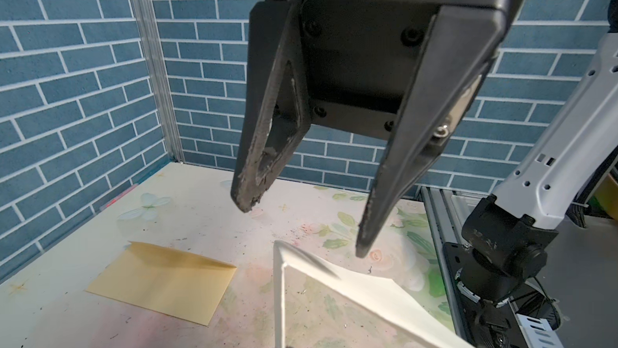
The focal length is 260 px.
Operator: Does a 9cm opening suffice to grasp the plain yellow envelope across its width? Answer yes or no.
Robot: No
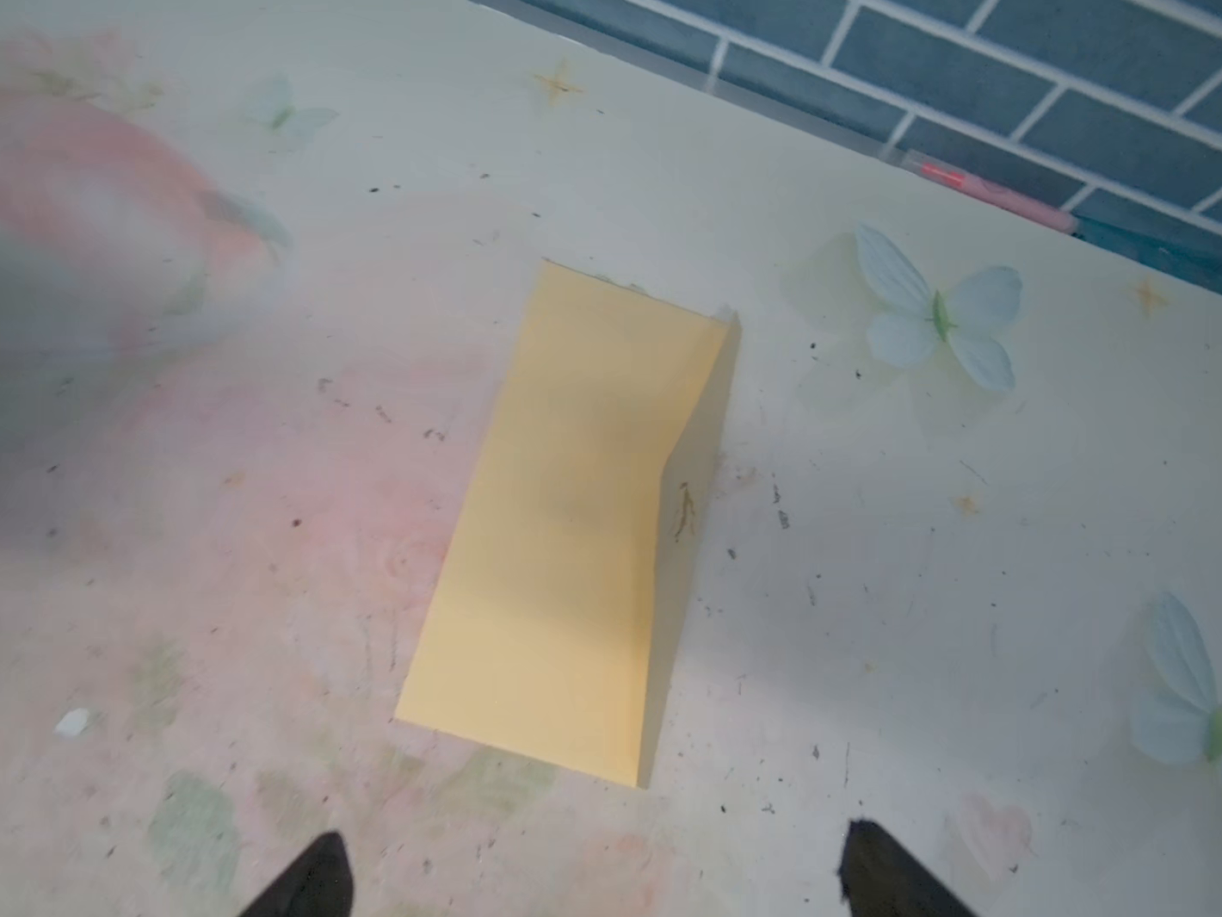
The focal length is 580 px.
Operator: Does a 6cm opening suffice to grasp the envelope across its width? Answer yes or no.
Robot: No
